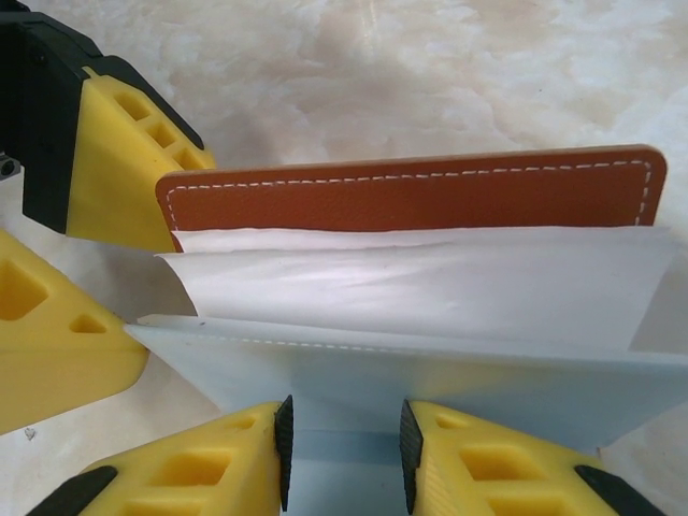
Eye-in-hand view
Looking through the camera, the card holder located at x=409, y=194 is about 8.5 cm away.
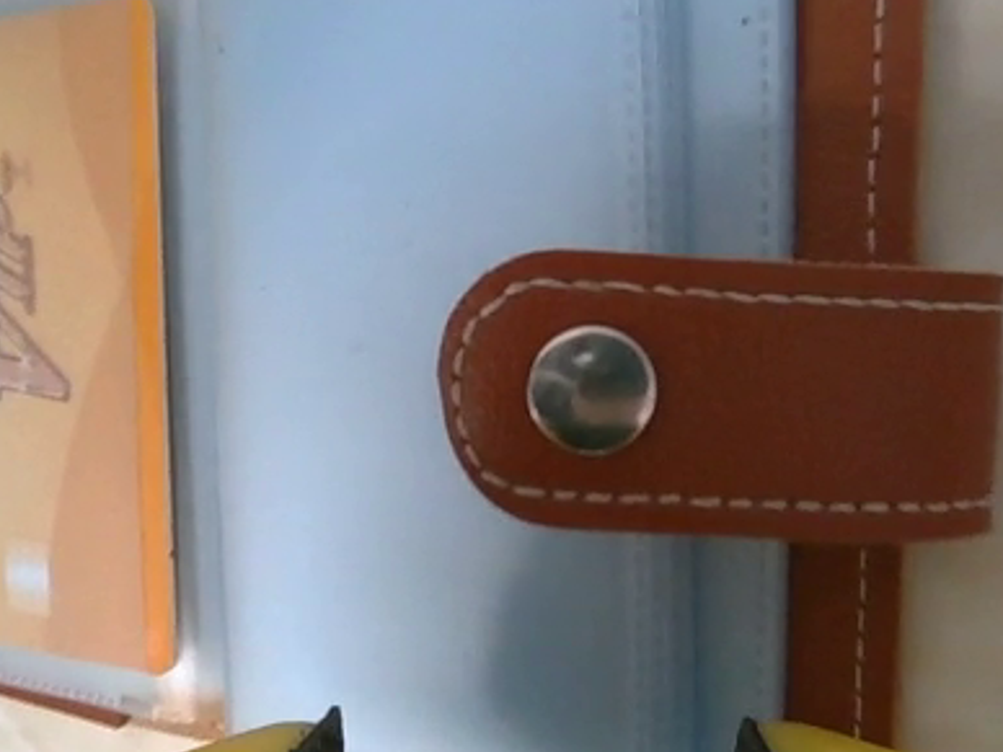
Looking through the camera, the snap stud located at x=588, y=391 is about 8.0 cm away.
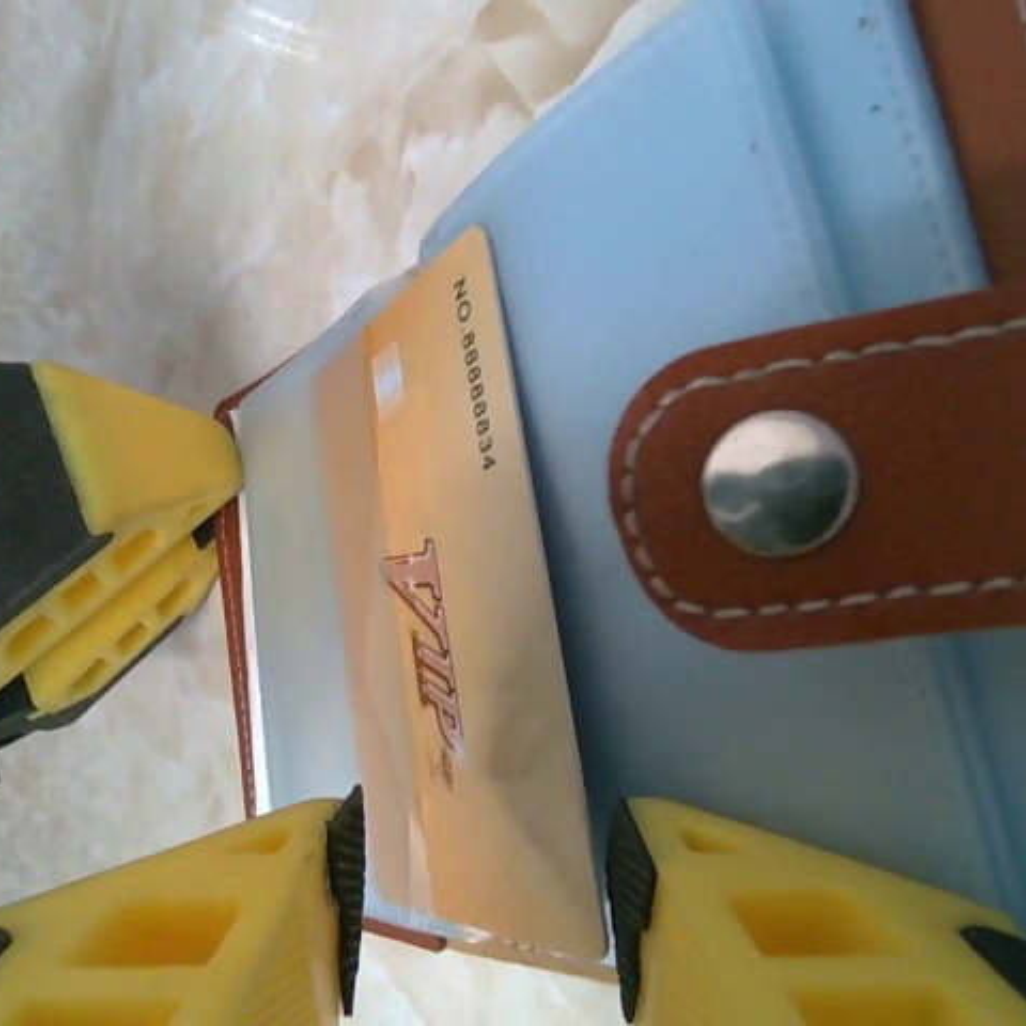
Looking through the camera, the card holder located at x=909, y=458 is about 5.6 cm away.
